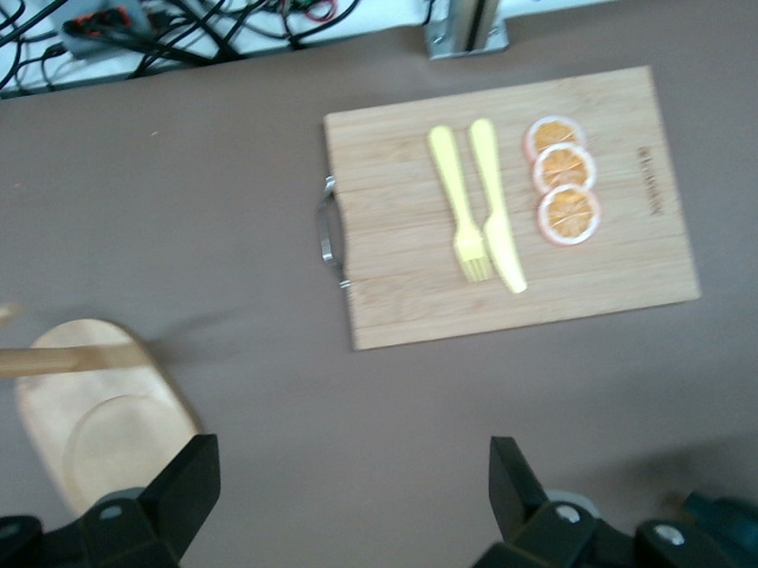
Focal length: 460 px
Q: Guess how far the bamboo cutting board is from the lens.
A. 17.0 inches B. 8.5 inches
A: A
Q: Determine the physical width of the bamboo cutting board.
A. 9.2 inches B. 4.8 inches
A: A
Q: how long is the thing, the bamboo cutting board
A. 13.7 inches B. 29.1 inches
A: A
